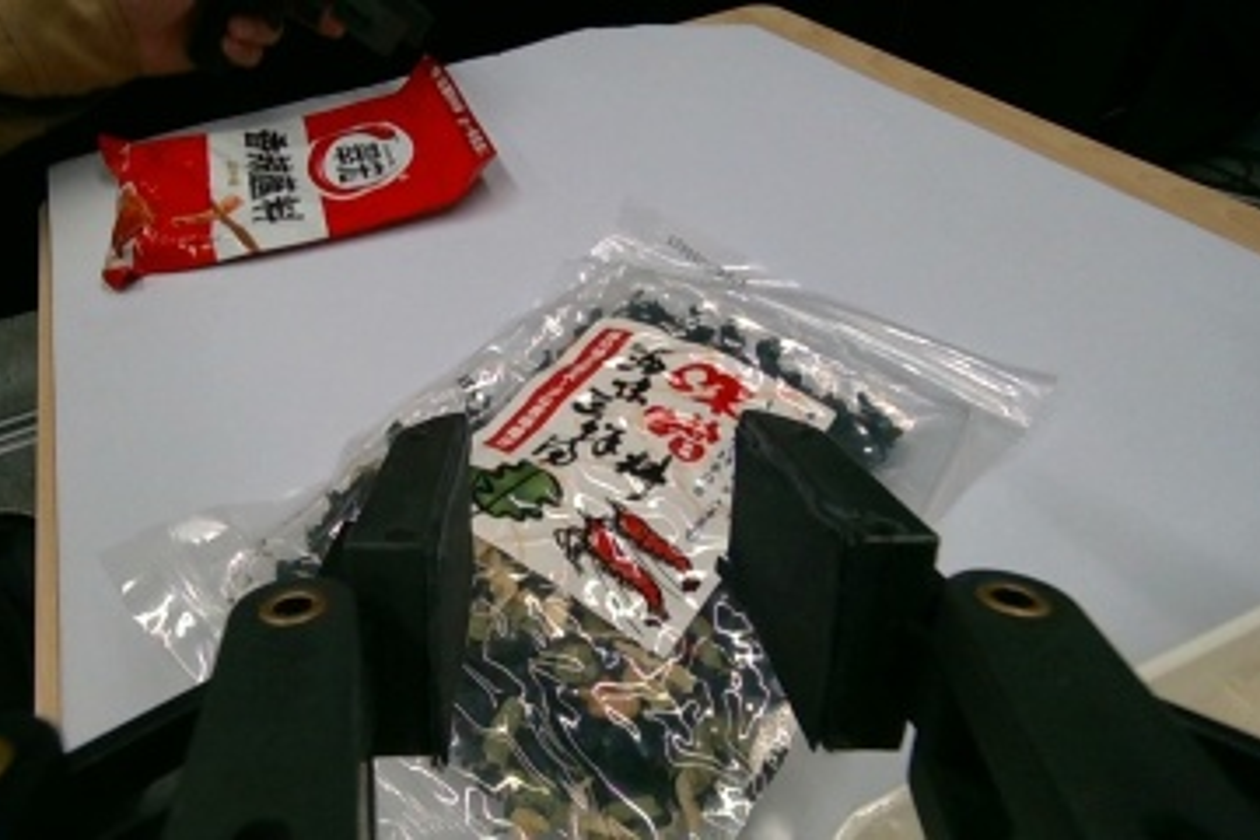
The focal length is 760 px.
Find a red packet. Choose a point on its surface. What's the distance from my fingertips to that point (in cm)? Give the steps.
Where the fingertips would meet: pixel (598, 464), depth ≈ 11.2 cm
Red packet: pixel (320, 176), depth ≈ 44.1 cm
Ahead = object depth - fingertip depth = 44.1 - 11.2 = 32.9 cm
Right of the fingertips ≈ -13.5 cm
Down from the fingertips ≈ -14.8 cm
Total distance = √(ahead² + right² + down²) = √(32.9² + (-13.5)² + (-14.8)²) = 38.5 cm
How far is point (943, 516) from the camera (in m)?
0.253
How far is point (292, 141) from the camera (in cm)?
47.2
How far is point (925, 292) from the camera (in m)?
0.337
